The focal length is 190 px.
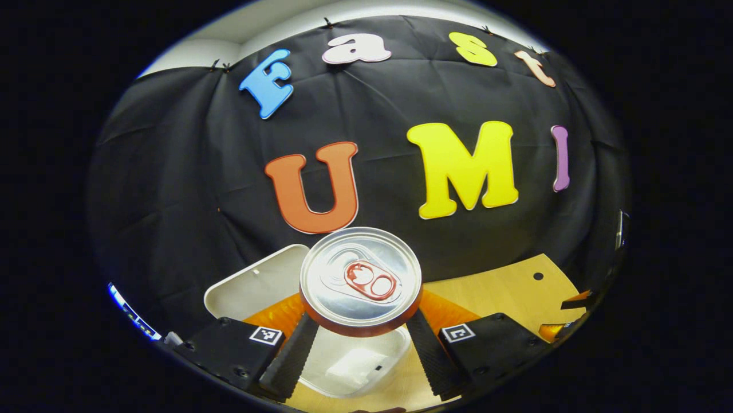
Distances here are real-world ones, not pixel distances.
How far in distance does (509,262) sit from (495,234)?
231 mm

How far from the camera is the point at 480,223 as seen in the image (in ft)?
1.604

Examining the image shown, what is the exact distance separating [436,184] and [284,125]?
53.0cm

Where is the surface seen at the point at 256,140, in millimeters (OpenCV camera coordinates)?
(-397, -285, 536)

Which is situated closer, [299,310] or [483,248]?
[299,310]

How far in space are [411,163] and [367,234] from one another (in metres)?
0.427

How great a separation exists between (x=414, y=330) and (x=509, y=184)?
583 mm

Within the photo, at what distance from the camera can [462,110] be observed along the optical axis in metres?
0.419

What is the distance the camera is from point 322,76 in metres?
0.456

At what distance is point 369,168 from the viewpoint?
0.502 metres

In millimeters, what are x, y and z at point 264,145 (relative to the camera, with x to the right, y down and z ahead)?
(-354, -254, 536)

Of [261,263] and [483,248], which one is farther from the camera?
[483,248]

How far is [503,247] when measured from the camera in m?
0.513

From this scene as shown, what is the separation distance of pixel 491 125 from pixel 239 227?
985 millimetres

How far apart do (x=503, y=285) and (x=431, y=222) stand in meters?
0.423

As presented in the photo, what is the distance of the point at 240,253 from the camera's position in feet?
2.032

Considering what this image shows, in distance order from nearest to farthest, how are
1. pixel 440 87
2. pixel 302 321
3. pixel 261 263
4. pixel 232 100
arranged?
pixel 302 321, pixel 261 263, pixel 440 87, pixel 232 100

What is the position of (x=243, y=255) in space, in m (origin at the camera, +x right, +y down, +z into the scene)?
(-0.511, 0.217, 0.625)

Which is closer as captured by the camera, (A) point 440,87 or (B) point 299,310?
(B) point 299,310

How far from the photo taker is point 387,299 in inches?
3.39

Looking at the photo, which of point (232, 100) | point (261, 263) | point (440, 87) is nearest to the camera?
point (261, 263)

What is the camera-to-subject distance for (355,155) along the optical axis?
500mm

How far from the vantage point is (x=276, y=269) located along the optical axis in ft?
0.699
